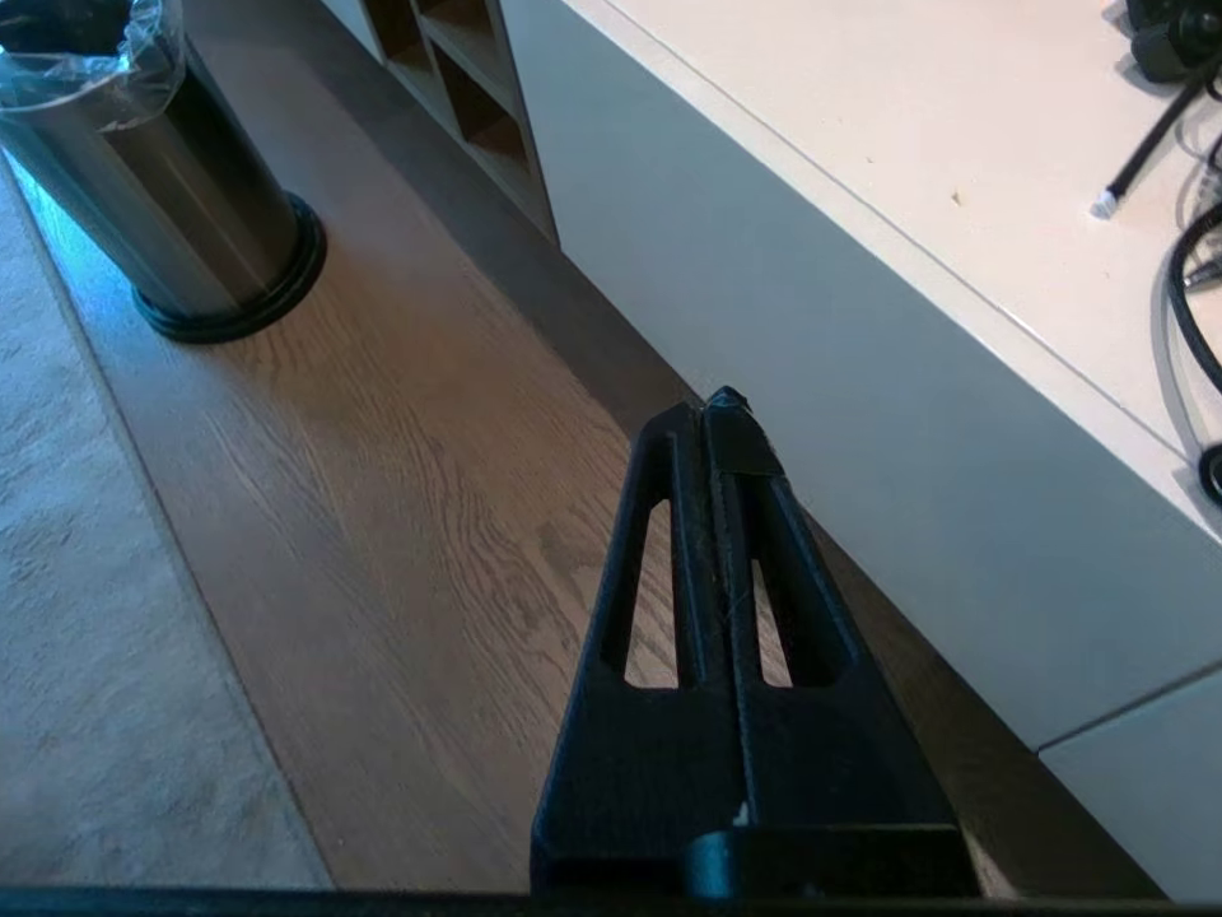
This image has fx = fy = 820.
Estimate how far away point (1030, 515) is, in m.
0.39
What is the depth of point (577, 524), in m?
0.77
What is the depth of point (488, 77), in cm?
68.0
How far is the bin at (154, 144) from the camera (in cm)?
77.3
